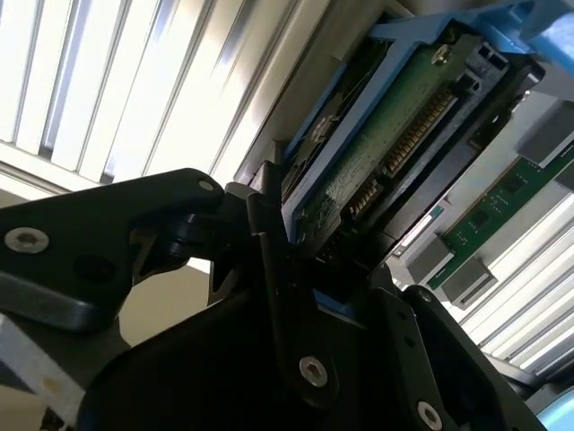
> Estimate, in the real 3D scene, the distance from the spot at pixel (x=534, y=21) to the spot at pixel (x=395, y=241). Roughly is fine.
About 5 centimetres.
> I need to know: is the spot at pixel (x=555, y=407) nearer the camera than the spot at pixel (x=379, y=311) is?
No.
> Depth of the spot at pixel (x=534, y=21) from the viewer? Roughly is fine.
About 6 centimetres.
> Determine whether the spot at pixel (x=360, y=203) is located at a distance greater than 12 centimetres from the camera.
No.
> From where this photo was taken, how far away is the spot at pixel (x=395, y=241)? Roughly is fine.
About 9 centimetres.
